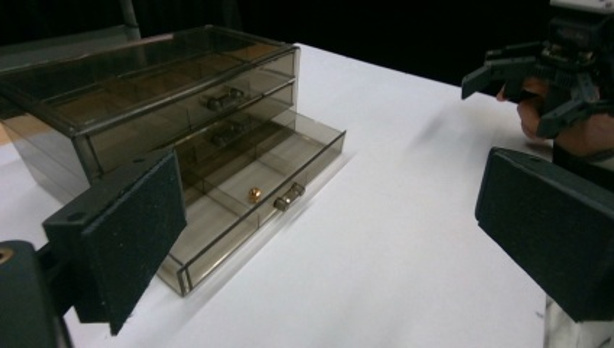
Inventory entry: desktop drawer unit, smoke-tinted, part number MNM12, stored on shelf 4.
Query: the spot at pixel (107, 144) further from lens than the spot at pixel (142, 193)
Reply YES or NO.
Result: YES.
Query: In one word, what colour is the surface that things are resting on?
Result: White
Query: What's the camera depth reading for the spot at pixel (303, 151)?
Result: 14.4 inches.
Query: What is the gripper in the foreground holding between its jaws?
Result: Nothing, its jaws are open
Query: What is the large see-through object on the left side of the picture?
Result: A smoky transparent drawer organizer
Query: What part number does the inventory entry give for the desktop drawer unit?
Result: The part number given for the drawer unit is MNM12.
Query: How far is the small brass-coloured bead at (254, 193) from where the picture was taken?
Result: 11.5 inches.
